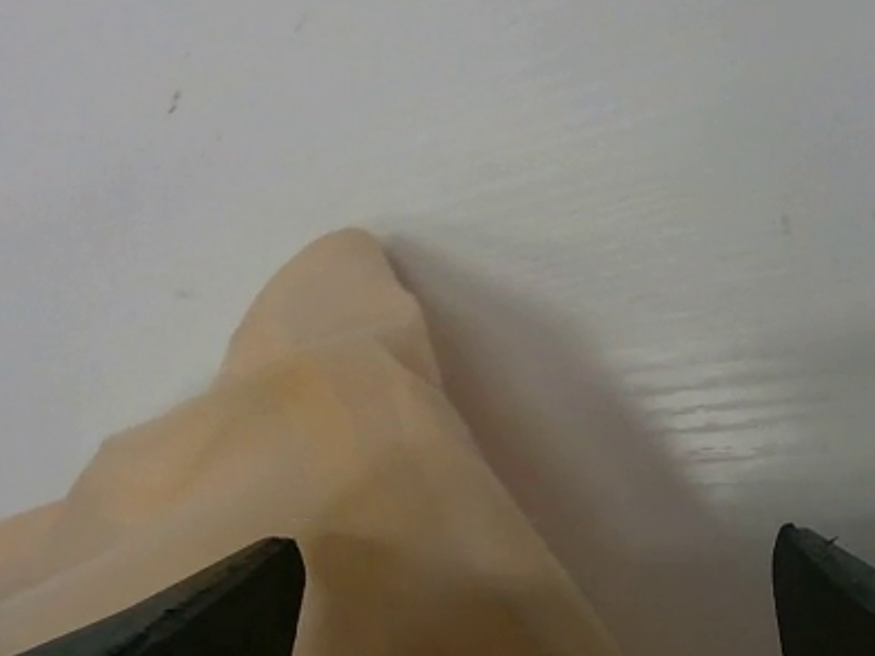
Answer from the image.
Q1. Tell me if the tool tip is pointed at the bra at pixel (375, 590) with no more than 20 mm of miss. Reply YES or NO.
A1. NO

